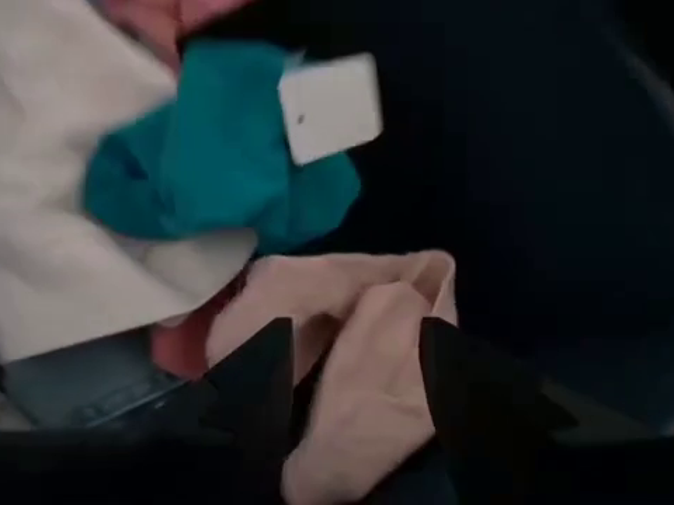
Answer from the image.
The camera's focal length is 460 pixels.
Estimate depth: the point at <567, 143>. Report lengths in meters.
It's roughly 0.224m from the lens.
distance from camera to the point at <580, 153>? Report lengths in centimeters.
The camera is 22.1cm from the point at <580, 153>.
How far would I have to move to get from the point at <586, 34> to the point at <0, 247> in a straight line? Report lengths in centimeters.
~25.4cm
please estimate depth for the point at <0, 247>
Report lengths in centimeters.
Estimated at 15.9cm.
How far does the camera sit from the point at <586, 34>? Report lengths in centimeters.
It's 20.2cm away.
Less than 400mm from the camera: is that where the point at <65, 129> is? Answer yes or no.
yes
